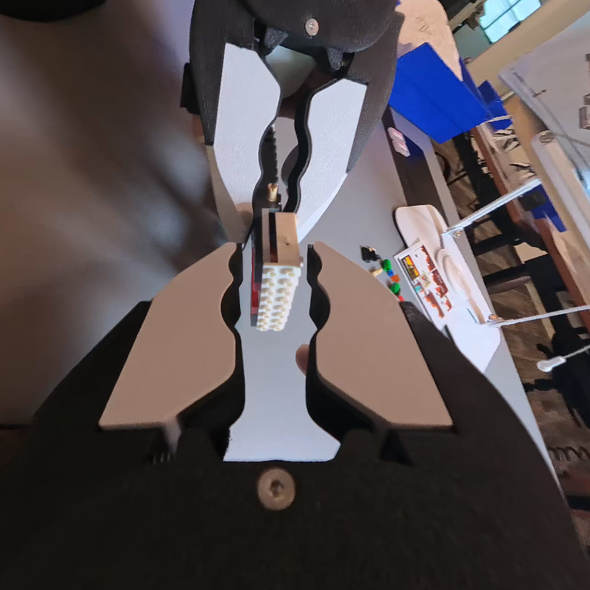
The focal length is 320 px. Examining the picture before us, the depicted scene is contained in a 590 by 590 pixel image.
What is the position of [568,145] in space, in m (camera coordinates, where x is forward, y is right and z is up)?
(0.312, 0.263, 0.146)

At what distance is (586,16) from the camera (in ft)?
1.051

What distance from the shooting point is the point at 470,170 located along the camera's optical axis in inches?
68.16

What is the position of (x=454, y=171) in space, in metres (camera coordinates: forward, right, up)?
(2.796, 1.392, 1.104)

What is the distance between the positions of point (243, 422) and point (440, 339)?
13.0cm

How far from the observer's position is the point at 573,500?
1.524 metres

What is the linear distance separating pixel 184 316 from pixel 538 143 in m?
0.402

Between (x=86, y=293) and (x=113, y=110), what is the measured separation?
0.122 metres

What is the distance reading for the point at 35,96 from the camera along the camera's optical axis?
0.153 m

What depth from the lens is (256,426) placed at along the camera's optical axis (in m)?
0.185

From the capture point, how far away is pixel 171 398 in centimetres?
6.8

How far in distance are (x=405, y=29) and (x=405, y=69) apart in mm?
103

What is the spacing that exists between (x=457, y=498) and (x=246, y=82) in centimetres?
14.9

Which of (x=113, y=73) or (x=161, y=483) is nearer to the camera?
(x=161, y=483)

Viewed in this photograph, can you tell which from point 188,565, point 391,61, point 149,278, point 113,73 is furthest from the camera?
point 113,73

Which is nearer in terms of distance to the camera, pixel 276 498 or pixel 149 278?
pixel 276 498

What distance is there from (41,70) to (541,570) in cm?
26.5

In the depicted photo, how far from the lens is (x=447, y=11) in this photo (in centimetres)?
273.0

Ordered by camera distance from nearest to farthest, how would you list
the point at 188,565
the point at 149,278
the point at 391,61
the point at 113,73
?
1. the point at 188,565
2. the point at 391,61
3. the point at 149,278
4. the point at 113,73

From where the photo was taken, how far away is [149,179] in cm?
18.5

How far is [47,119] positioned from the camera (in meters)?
0.154

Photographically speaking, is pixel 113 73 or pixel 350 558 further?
pixel 113 73

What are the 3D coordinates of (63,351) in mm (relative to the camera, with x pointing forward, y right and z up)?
(133, -100, -24)
